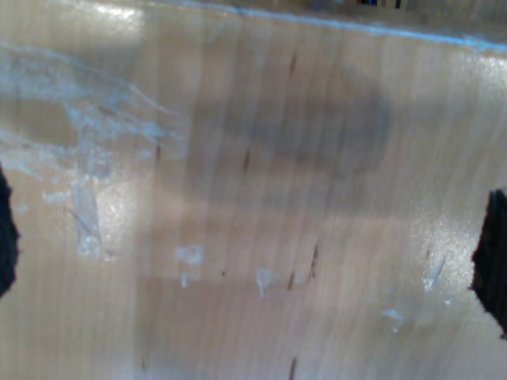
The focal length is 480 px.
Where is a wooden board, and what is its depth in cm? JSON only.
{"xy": [201, 157], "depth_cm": 11.1}
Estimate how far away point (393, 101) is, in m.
0.106
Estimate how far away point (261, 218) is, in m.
0.118
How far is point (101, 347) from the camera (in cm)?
13.4
